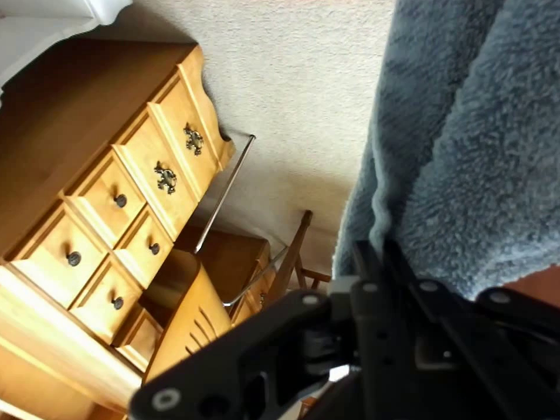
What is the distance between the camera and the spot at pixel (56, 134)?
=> 1.027 meters
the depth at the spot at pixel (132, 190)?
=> 1.046 meters
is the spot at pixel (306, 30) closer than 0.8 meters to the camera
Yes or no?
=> no
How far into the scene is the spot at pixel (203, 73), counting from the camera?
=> 1.231 meters
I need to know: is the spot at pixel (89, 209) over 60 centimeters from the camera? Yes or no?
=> yes
